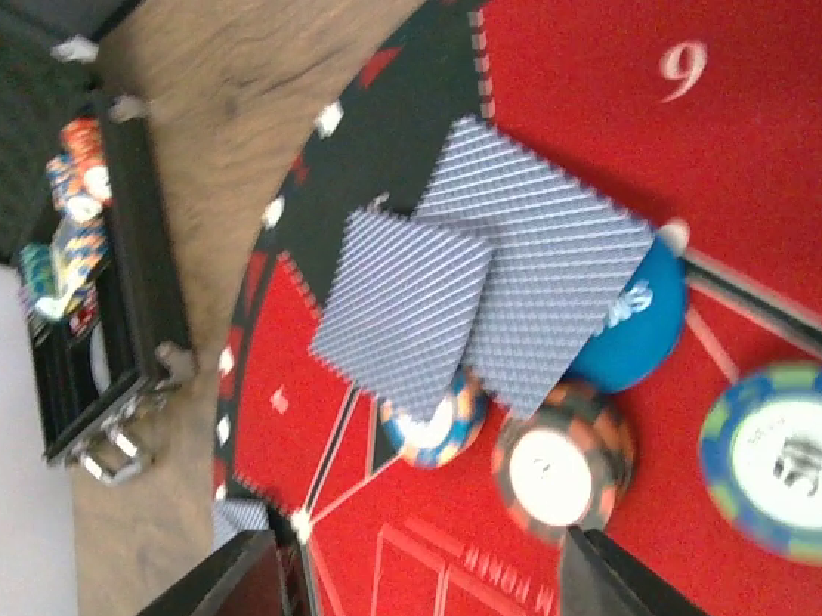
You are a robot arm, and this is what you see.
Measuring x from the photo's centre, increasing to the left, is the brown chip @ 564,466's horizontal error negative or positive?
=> Negative
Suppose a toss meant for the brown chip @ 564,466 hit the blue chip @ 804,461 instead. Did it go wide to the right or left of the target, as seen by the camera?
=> Right
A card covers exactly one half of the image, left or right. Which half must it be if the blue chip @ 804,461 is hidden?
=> Right
